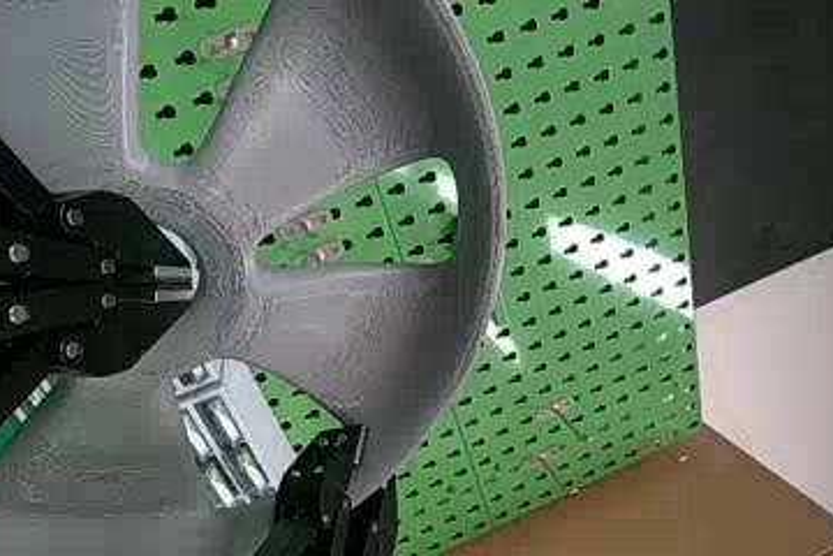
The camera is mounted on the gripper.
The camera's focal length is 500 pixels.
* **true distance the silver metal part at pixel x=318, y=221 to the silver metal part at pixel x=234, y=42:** 9.7 inches
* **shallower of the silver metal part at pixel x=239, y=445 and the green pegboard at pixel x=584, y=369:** the silver metal part
